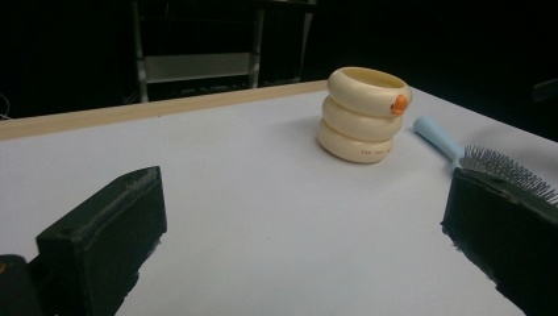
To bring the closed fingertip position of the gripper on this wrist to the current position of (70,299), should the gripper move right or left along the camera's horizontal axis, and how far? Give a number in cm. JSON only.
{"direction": "left", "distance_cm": 5.0}

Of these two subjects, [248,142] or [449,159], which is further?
[449,159]

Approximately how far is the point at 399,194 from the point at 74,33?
4.453 ft

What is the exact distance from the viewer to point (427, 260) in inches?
9.53

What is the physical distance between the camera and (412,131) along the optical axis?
1.568 feet

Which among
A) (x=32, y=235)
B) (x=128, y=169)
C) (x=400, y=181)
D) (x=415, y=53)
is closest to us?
(x=32, y=235)

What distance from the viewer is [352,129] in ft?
1.098

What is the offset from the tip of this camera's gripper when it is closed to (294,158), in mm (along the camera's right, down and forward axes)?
(9, -5, 235)

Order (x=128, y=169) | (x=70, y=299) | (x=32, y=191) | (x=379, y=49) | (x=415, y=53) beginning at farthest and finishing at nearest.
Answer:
(x=379, y=49)
(x=415, y=53)
(x=128, y=169)
(x=32, y=191)
(x=70, y=299)

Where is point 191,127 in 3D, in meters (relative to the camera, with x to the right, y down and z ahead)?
(-0.114, -0.040, 0.376)

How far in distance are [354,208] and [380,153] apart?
3.92 inches

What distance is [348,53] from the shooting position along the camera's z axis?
5.165ft

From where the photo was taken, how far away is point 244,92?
0.557 meters

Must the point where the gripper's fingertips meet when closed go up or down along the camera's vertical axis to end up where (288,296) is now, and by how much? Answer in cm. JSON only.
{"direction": "down", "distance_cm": 8.9}

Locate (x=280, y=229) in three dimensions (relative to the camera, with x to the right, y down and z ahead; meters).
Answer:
(0.003, 0.063, 0.246)

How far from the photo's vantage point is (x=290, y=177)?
12.37 inches

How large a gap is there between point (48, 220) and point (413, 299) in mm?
280

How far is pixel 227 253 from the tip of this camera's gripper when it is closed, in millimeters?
133

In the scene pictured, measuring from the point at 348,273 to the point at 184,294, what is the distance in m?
0.120

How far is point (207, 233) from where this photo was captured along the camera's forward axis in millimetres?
229

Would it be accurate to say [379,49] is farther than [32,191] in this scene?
Yes

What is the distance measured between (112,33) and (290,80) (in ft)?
5.430

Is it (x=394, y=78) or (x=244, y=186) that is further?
(x=394, y=78)

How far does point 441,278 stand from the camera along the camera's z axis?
0.228m

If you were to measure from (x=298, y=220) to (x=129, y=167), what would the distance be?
0.175 m

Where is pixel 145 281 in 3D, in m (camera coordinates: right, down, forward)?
(-0.088, 0.082, 0.188)

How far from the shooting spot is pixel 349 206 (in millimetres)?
287
